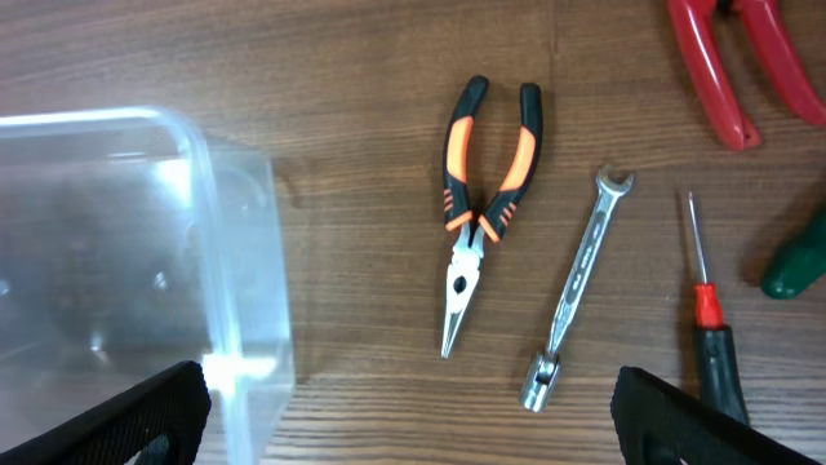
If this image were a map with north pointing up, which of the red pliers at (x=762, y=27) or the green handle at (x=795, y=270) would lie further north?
the red pliers
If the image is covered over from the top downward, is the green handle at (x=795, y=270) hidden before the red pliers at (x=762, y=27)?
no
